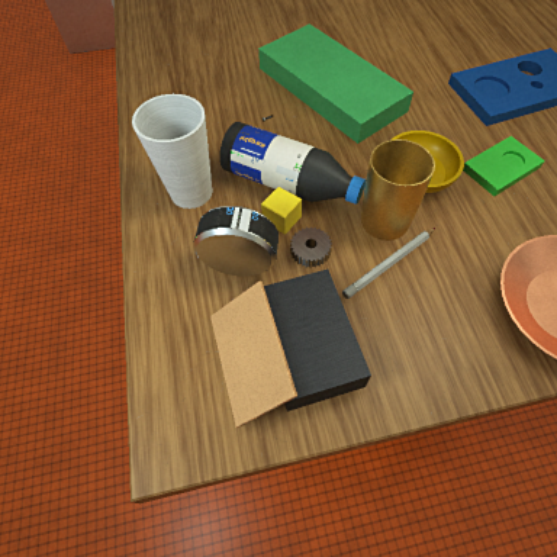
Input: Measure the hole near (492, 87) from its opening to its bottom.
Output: about 0.006 metres
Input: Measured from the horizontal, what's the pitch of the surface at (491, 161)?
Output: about 0 degrees
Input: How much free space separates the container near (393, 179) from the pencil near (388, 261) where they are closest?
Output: about 0.012 metres
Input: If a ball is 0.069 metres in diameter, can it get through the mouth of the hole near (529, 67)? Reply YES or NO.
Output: NO
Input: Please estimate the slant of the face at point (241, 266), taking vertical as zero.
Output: about 0 degrees
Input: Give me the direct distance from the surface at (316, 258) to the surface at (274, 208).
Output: about 0.075 metres
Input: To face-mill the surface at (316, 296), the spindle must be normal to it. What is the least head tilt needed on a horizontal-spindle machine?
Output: about 90 degrees
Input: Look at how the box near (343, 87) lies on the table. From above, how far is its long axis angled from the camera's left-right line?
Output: about 51 degrees
